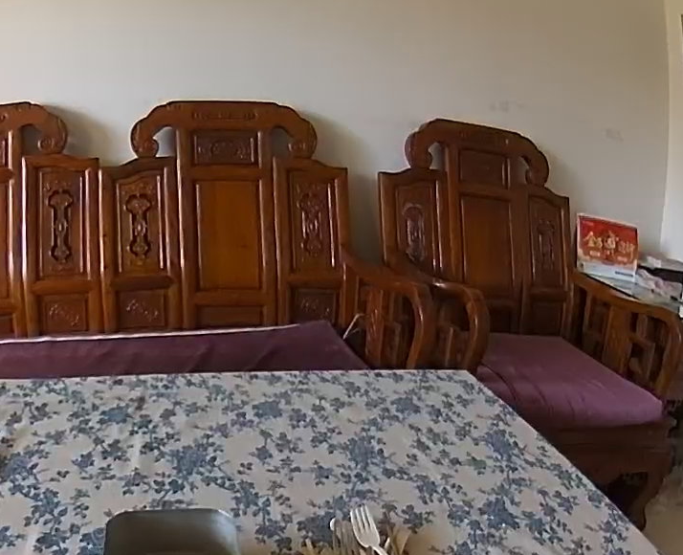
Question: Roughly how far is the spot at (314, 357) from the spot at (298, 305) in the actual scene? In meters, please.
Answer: 0.311 m

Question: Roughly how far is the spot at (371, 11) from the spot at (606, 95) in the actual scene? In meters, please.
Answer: 0.936 m

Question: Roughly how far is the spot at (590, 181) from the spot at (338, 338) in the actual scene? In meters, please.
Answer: 1.187 m

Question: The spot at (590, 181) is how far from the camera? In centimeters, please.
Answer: 203.6 cm

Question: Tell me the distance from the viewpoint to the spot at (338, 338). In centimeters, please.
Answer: 157.3 cm

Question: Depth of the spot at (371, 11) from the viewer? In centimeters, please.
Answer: 173.4 cm

